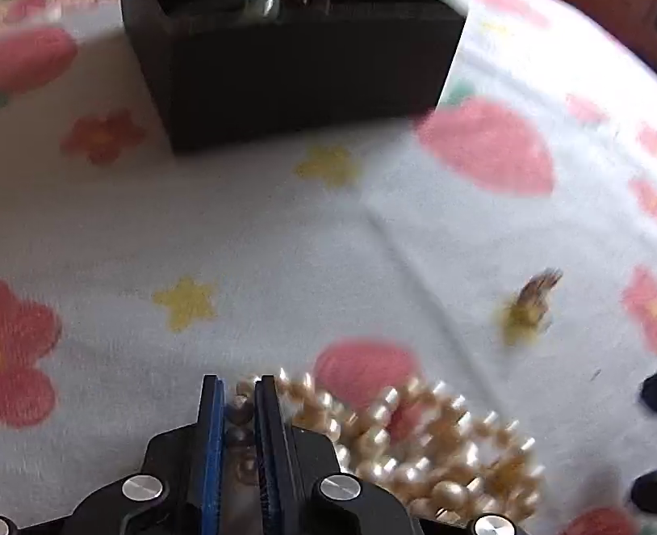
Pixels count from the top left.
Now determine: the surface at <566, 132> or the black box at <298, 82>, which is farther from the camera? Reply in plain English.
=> Ranking the surface at <566, 132> and the black box at <298, 82> by depth, the farther comes out as the surface at <566, 132>.
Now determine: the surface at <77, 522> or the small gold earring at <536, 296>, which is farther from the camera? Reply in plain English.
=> Ranking the surface at <77, 522> and the small gold earring at <536, 296> by depth, the farther comes out as the small gold earring at <536, 296>.
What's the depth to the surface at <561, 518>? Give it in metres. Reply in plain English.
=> The range from the camera to the surface at <561, 518> is 0.127 m.
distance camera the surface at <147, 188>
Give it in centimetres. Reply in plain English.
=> From the lens, the surface at <147, 188> is about 17.2 cm away.
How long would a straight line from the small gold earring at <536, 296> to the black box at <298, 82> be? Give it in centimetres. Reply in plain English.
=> The straight-line distance between the small gold earring at <536, 296> and the black box at <298, 82> is 11.8 cm.
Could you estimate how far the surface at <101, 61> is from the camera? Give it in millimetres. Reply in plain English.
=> The surface at <101, 61> is at a depth of 218 mm.
